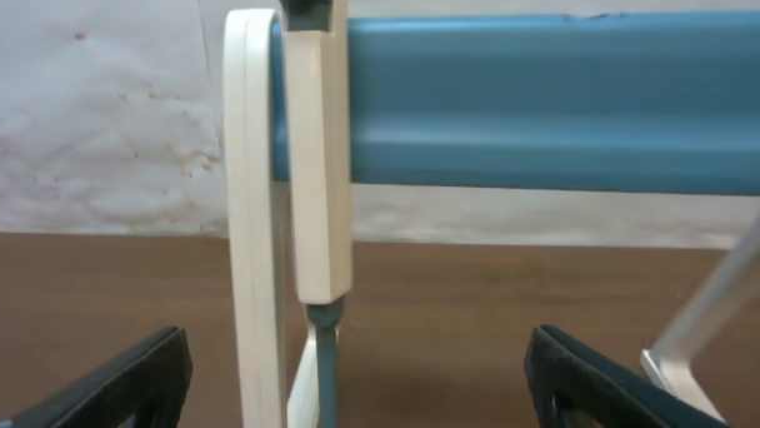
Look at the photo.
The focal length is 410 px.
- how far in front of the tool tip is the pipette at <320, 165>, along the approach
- About 7.0 cm
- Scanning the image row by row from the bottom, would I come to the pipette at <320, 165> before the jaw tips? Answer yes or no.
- No
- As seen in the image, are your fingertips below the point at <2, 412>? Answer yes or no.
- No
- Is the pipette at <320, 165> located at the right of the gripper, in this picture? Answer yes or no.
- No
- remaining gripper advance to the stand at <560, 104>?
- About 8.6 cm
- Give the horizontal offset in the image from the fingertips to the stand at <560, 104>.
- Right 7.7 cm
